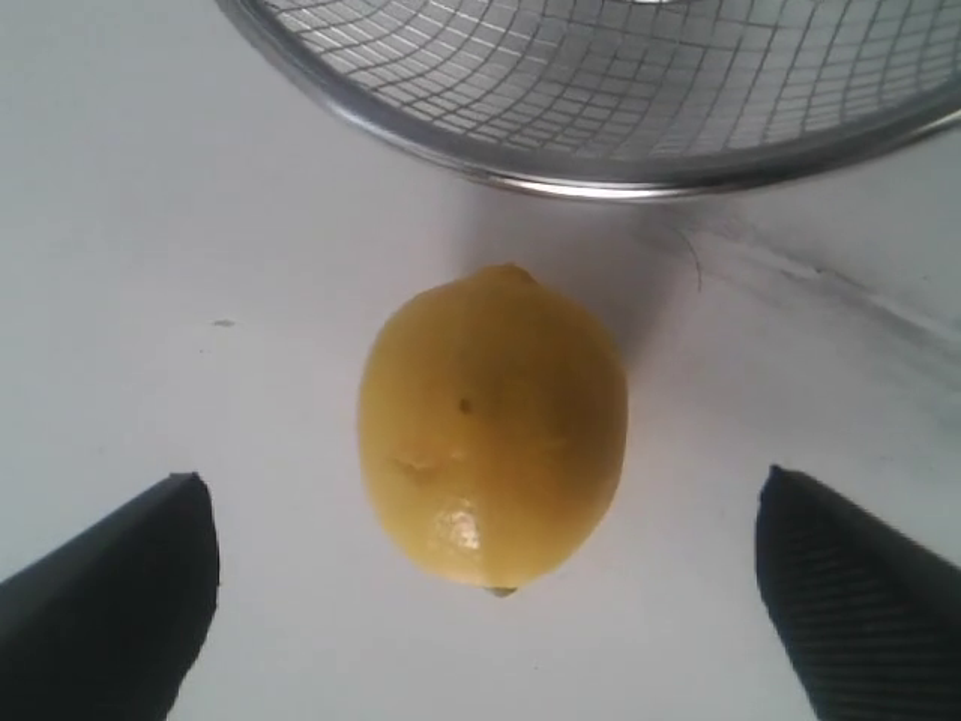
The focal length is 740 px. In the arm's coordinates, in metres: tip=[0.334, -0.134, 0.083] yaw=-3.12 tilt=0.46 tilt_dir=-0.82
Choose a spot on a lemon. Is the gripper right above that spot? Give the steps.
Lemon: at (493, 424)
Spot straight below the gripper: (514, 500)
Gap right in the picture ≈ -0.004 m
Gap up in the picture ≈ 0.013 m
Picture right, in the arm's axes = (cos(yaw), sin(yaw)) = (cos(-3.12), sin(-3.12)) = (-1.000, -0.022)
Picture up, in the arm's axes = (-sin(yaw), cos(yaw)) = (0.022, -1.000)
Move = gap right × picture right + gap up × picture up = -0.004 × (-1.000, -0.022) + 0.013 × (0.022, -1.000) = (0.004, -0.013) m
New position = tip + move = (0.334, -0.134) + (0.004, -0.013) = (0.338, -0.147) m
Length of the move = √(0.004² + (-0.013)²) = 0.014 m
Lined up (within 0.02 m)? 0.014 < 0.02, so yes
